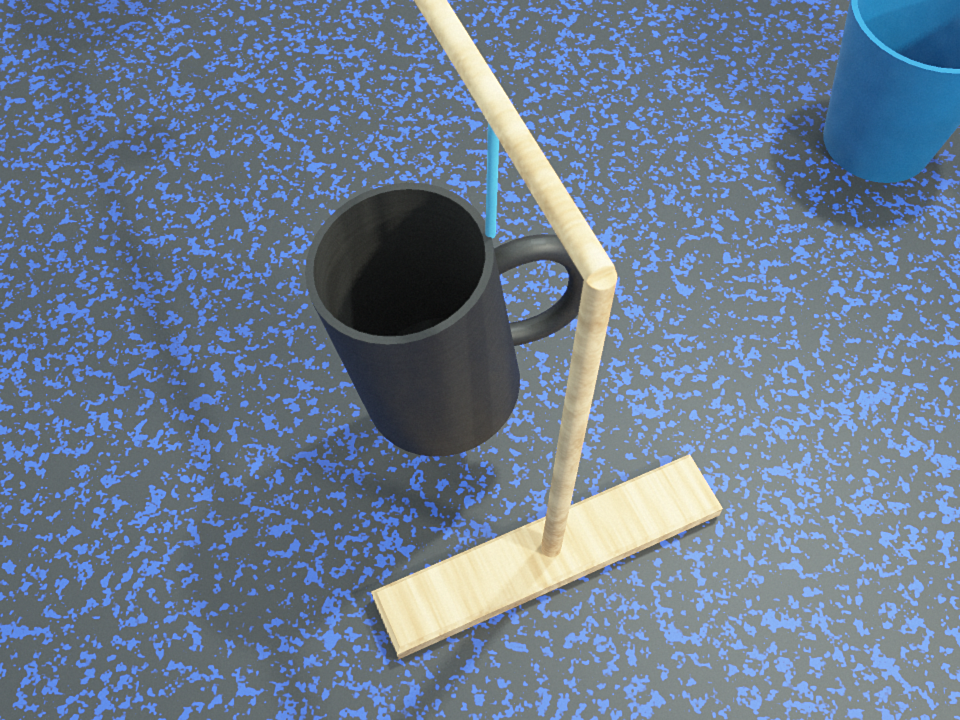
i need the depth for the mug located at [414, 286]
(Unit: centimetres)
Somewhere near 46.8 cm.

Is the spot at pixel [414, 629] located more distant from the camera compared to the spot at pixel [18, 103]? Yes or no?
No

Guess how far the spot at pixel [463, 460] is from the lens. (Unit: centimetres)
Approximately 52.5 cm.

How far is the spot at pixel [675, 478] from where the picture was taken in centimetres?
The spot at pixel [675, 478] sits about 50.8 cm away.

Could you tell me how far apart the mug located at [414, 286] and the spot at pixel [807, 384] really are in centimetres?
The distance is about 21.0 cm.

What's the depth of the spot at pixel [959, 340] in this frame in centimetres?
The spot at pixel [959, 340] sits about 56.1 cm away.

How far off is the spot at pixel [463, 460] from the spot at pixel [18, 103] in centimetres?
Somewhere around 34.2 cm.

